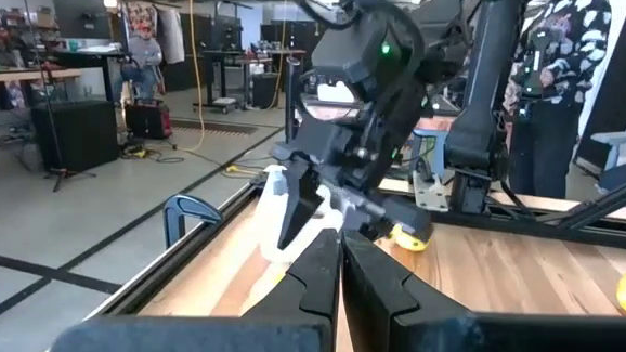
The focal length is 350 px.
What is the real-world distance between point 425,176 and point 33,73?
11.609 feet

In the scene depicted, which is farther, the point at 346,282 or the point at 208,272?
the point at 208,272

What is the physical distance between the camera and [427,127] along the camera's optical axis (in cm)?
153.6

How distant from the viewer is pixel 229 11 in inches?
192.60

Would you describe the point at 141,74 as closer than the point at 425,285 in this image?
No

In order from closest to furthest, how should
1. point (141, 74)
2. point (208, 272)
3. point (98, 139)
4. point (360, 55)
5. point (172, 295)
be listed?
point (360, 55) → point (172, 295) → point (208, 272) → point (98, 139) → point (141, 74)

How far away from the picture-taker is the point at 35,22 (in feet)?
10.79

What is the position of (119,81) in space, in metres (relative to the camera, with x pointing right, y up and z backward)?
(-2.202, 1.071, -3.979)

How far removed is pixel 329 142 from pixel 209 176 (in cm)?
305.1

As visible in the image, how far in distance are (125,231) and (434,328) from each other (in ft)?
8.16

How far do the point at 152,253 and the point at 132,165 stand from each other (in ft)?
5.66

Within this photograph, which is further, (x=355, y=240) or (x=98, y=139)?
(x=98, y=139)

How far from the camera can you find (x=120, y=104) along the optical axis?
3982mm

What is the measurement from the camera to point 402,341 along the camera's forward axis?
2.15 inches

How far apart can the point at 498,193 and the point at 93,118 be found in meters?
3.54

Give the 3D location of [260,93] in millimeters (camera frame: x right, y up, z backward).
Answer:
(-822, 1282, -5515)

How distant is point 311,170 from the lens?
1.158ft

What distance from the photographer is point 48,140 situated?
2.97m

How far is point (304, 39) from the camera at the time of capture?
5.19m

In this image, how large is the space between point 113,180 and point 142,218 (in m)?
0.87

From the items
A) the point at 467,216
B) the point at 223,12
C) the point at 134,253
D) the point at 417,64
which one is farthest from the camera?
the point at 223,12

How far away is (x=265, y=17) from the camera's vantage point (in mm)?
4995

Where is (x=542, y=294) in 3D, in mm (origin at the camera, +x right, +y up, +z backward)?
(269, -139, -407)
